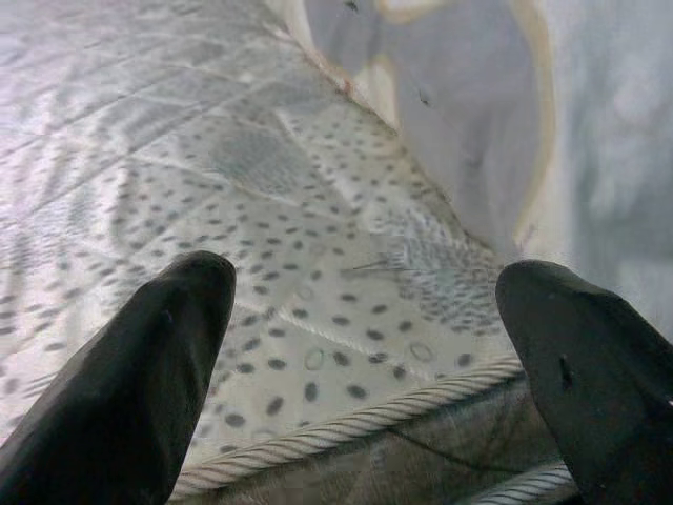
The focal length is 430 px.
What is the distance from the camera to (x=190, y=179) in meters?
0.319

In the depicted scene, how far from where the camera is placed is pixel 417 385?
7.39 inches

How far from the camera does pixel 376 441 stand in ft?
0.574

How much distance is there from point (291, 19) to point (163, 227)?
1.144 feet

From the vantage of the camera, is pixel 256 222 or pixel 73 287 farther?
pixel 256 222

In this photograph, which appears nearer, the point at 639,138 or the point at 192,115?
the point at 639,138

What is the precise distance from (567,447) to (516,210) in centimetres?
14.8

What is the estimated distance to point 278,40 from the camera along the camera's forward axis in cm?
56.6

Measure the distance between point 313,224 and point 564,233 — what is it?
0.150 metres

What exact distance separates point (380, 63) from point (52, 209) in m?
0.263

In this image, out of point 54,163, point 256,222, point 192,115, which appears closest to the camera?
point 256,222

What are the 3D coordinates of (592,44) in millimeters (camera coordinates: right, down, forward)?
(107, -89, 181)

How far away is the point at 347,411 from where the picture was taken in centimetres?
18.0

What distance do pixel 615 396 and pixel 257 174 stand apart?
295mm

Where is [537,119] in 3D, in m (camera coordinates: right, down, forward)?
(0.090, -0.061, 0.195)

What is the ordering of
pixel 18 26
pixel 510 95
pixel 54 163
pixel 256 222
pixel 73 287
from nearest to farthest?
pixel 510 95, pixel 73 287, pixel 256 222, pixel 54 163, pixel 18 26

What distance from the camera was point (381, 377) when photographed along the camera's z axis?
191mm

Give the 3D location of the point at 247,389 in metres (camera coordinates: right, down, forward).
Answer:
(-0.040, 0.059, 0.188)

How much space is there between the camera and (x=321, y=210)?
293 mm

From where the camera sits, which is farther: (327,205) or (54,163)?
(54,163)

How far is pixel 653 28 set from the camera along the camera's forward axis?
170 millimetres

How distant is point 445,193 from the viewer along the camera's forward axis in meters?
0.271

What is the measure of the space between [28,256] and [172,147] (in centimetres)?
14.1
